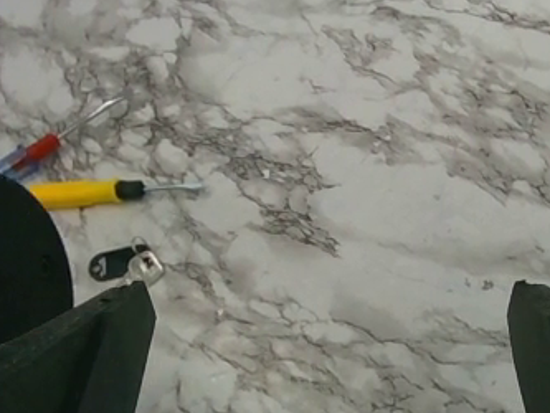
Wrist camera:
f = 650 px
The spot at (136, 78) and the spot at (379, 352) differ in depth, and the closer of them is the spot at (379, 352).
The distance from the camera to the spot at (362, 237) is 449 millimetres.
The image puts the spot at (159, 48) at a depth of 598 millimetres.
